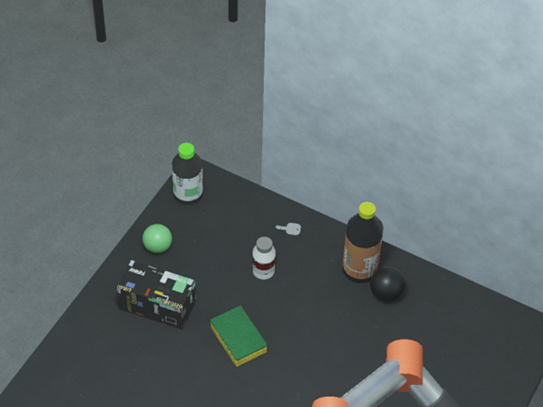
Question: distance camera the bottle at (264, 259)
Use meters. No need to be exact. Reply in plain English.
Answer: Estimated at 2.7 metres.

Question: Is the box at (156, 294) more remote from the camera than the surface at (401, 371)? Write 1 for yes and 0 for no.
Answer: 1

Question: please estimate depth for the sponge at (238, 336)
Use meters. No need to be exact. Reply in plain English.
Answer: It's about 2.6 metres away.

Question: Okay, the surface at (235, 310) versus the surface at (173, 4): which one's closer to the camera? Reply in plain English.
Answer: The closer one is the surface at (235, 310).

